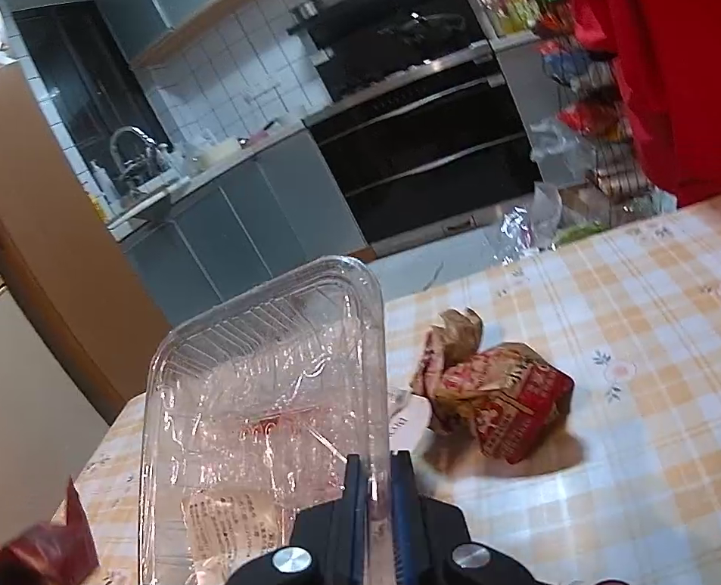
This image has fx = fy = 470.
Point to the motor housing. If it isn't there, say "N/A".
N/A

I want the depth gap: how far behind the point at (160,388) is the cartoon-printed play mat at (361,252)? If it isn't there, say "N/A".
N/A

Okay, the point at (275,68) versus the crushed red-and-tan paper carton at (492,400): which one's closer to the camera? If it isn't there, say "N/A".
The crushed red-and-tan paper carton at (492,400)

